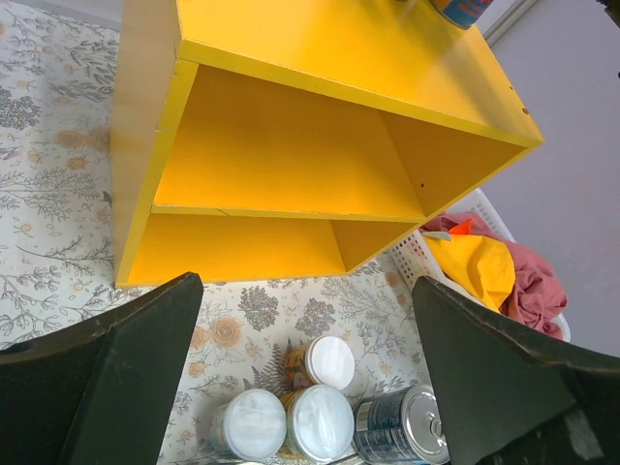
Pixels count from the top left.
Determine whether the white-lidded can near (325, 360) or the plastic lid near (255, 420) is closer to the camera. Answer in JSON.
=> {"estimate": "plastic lid"}
Actual length of the white-lidded can near (325, 360), please. Answer in inches. Answer in JSON.
=> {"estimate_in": 3.5}
Does the white-lidded can near (325, 360) measure wider than 1.2 in across? Answer in JSON.
=> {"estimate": true}
How far off is the tin near (397, 423) from whoever took this picture? Answer in inches. Answer in JSON.
=> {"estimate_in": 16.8}
